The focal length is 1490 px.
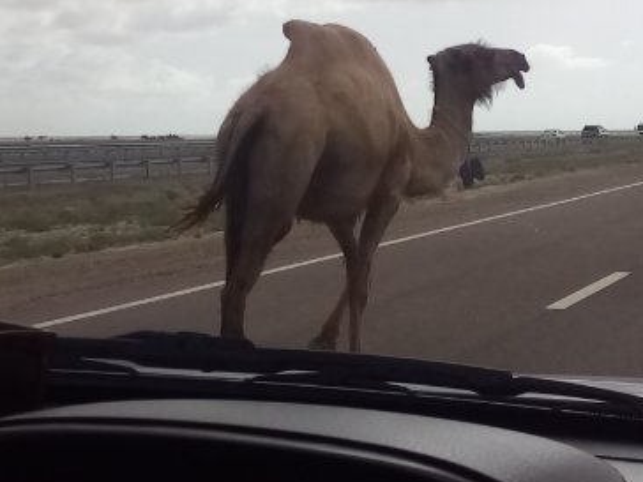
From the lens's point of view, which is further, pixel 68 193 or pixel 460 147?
pixel 68 193

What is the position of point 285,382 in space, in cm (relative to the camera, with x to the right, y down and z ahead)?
(-9, 34, 356)

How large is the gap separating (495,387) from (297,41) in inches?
251

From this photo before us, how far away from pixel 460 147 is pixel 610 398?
797cm

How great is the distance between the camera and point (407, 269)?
52.5 ft

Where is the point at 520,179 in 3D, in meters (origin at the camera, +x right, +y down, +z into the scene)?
(5.47, -1.71, 41.34)

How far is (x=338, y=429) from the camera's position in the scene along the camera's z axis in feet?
7.83

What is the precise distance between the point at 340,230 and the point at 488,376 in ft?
20.9

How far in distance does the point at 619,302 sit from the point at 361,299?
4.41 m

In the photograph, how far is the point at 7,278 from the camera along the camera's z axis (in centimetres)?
1576

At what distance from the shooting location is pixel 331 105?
9.36 meters

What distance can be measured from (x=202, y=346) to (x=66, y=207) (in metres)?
24.6

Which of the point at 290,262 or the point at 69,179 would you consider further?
the point at 69,179

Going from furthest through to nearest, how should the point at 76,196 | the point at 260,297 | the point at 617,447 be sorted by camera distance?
the point at 76,196 → the point at 260,297 → the point at 617,447

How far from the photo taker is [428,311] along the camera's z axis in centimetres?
1254

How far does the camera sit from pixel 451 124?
11.3 meters

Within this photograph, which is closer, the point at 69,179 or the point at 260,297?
the point at 260,297

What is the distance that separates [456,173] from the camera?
1129 cm

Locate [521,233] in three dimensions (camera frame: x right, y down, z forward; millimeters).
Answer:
(2763, -99, 20691)

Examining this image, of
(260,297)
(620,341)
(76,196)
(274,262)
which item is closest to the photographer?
(620,341)

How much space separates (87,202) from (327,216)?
19727 mm

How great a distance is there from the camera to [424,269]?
15935mm

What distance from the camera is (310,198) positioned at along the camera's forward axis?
962 cm
